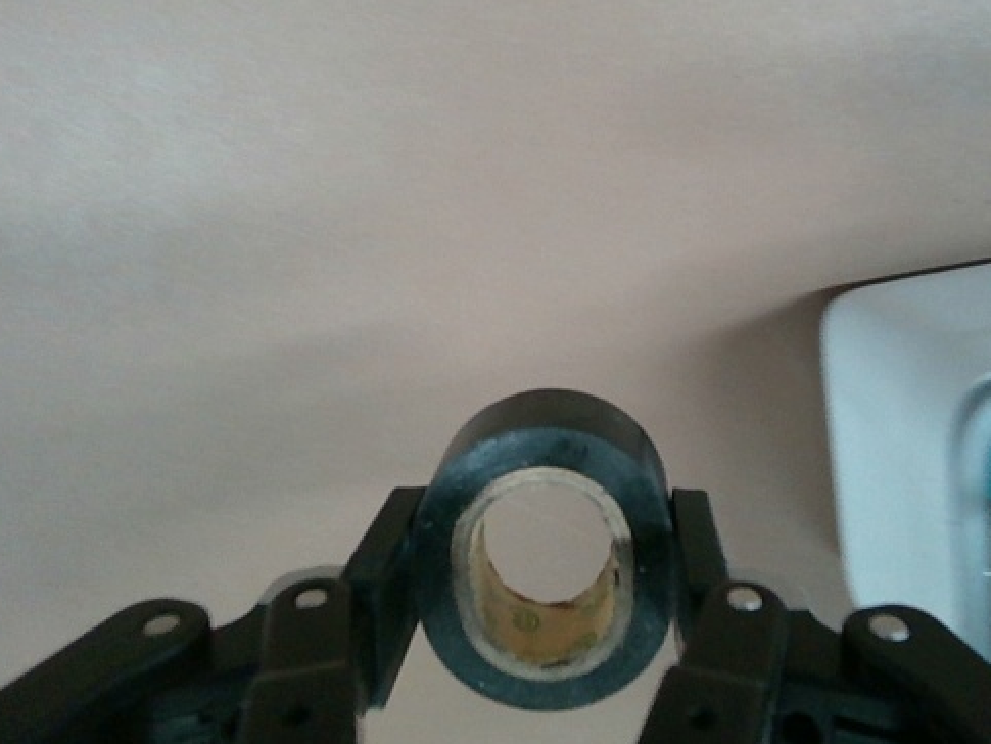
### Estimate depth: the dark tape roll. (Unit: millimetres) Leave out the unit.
148

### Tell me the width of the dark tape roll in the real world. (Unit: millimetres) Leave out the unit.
47

